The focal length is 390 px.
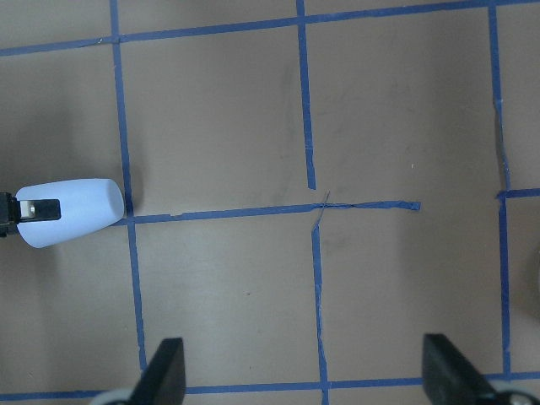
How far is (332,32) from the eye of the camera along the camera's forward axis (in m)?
0.50

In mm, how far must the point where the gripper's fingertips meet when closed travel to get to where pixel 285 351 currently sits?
399

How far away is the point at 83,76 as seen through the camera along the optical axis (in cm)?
52.0

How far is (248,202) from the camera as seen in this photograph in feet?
1.71

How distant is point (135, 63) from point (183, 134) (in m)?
0.11

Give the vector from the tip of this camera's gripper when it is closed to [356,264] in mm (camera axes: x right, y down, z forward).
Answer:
(100, 24, 358)

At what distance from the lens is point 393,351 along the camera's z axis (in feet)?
1.72

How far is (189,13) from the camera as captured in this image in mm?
507

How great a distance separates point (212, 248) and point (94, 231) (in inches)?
5.93

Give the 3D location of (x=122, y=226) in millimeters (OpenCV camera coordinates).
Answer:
(-202, 33, 532)

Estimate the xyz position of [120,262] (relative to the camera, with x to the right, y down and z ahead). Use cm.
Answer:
(-20.7, 8.2, 53.6)

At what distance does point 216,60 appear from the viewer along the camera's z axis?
0.51 m

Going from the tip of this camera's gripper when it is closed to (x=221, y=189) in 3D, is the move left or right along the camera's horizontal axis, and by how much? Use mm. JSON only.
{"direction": "left", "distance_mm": 79}

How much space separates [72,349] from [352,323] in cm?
39.1

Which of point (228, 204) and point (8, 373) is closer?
point (228, 204)

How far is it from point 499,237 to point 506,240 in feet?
0.04

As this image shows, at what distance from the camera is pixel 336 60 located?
1.644 ft

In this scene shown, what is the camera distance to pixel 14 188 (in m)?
0.54

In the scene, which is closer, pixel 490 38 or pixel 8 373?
pixel 490 38

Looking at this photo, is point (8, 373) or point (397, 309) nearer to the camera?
point (397, 309)

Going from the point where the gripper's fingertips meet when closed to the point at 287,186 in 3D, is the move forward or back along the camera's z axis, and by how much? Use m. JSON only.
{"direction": "forward", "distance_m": 0.356}

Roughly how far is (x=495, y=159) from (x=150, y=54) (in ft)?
1.52

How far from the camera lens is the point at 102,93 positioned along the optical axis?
520 mm

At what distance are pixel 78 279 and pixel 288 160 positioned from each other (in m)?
0.33

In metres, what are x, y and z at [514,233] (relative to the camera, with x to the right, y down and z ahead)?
(0.312, 0.040, 0.504)
